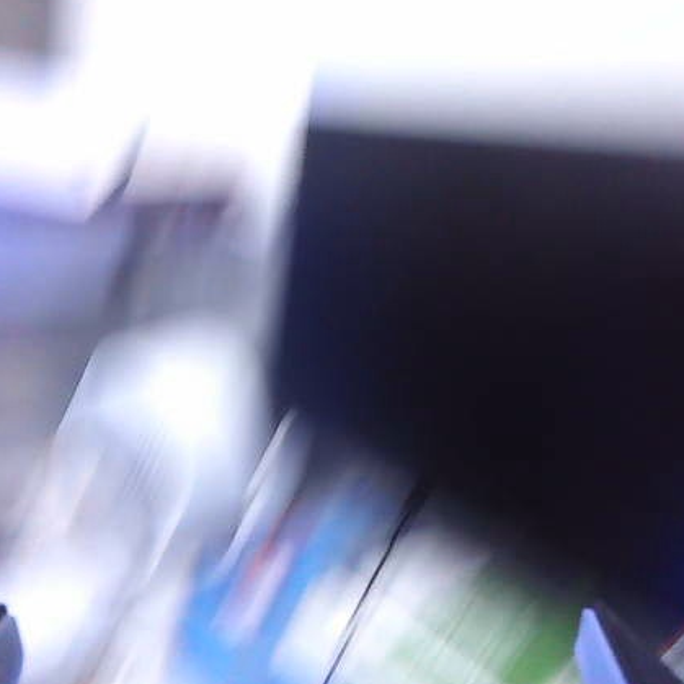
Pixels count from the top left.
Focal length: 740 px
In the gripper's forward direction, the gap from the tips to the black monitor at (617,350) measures 33.7cm.
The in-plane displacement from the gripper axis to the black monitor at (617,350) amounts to 16.2cm right and 18.8cm down.
